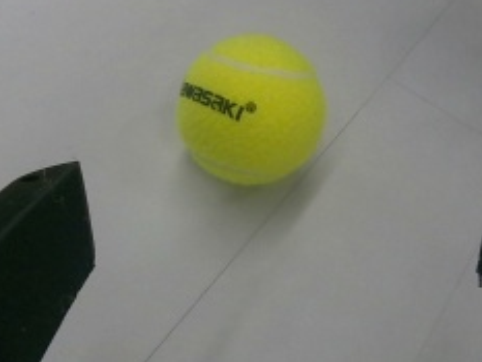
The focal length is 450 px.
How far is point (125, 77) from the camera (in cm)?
25.0
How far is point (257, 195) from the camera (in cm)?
22.6
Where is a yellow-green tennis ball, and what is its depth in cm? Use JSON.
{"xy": [251, 110], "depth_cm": 17.5}
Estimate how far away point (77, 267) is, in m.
0.089
